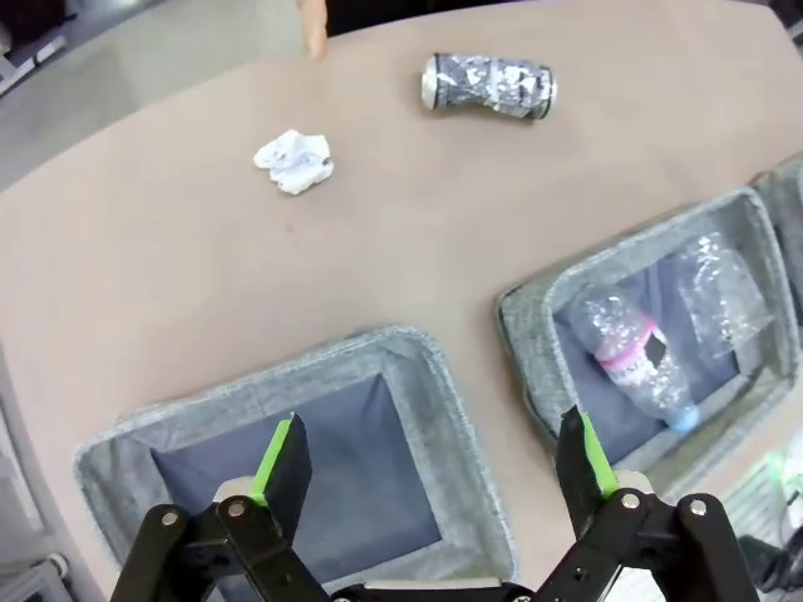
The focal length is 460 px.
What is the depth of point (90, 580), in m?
1.04
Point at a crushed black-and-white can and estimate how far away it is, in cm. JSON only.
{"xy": [489, 87], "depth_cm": 34.7}
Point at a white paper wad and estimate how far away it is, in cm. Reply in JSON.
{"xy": [294, 162], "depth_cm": 35.7}
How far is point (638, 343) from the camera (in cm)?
33.8
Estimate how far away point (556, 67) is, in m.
0.41
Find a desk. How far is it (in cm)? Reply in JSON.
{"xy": [190, 250], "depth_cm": 35.2}
